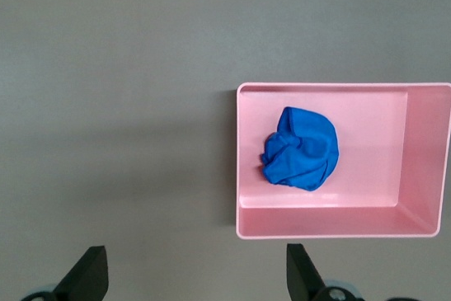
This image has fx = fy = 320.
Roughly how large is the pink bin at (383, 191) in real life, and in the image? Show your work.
Actual size ~ 33.1 cm
Edges: (237, 161), (446, 161)
Size in the image = 446 - 237 = 209 px
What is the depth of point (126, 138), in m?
0.575
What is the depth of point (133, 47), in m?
0.549
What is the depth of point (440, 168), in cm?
49.4
